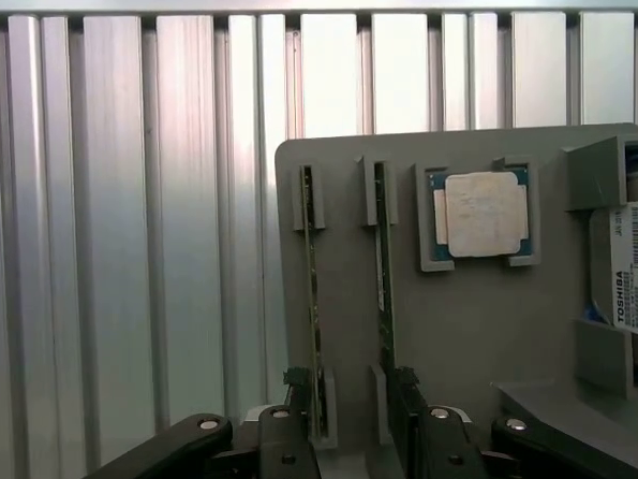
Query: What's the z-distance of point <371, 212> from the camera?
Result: approximately 8.2 in
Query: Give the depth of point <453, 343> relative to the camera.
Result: approximately 9.1 in
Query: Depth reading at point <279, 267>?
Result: approximately 9.3 in
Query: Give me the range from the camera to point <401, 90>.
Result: approximately 9.4 in
